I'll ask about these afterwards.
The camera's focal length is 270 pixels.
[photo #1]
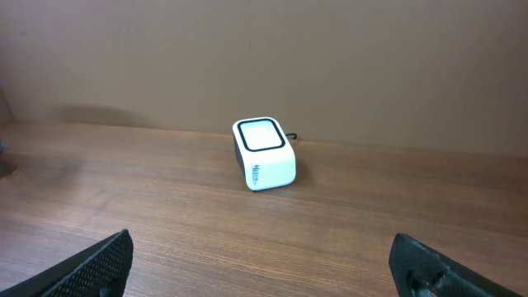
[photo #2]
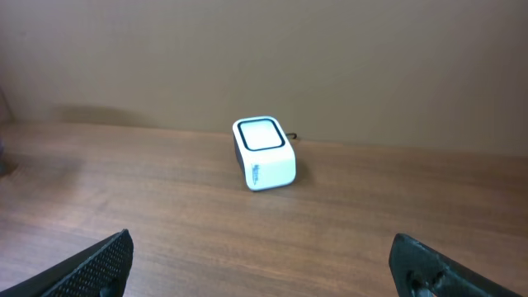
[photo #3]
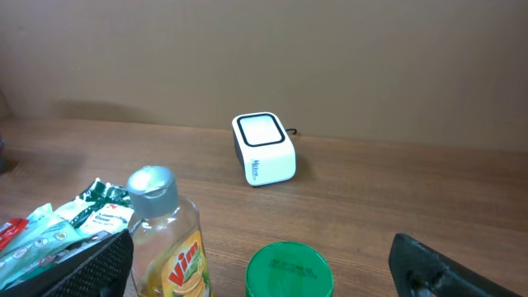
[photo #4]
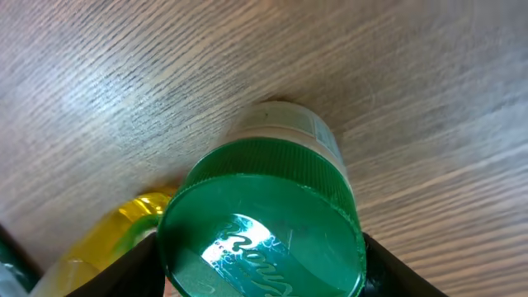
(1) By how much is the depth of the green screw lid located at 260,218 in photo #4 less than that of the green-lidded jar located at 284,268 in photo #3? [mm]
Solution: 129
